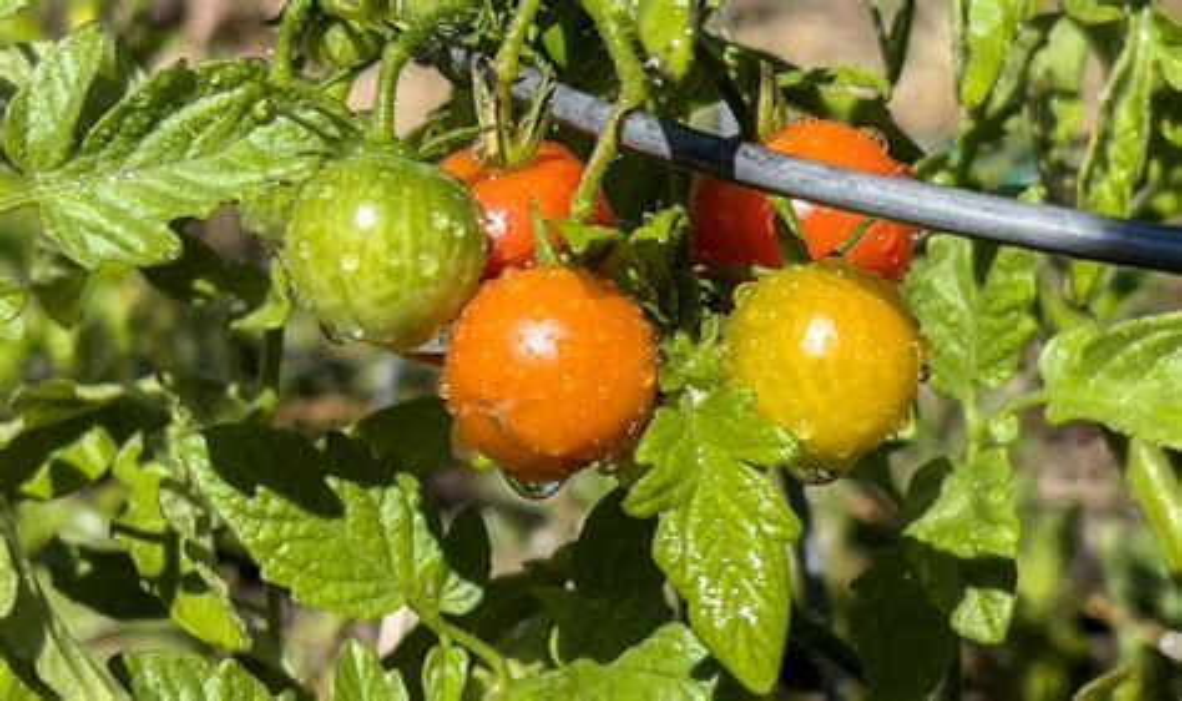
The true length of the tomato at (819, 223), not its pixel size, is 3 cm.
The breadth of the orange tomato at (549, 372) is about 3 cm.
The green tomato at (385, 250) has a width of 3 cm.
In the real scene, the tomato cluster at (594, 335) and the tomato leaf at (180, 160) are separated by 8 cm, point to point.
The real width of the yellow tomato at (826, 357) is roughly 3 cm.
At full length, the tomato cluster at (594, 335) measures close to 9 cm.
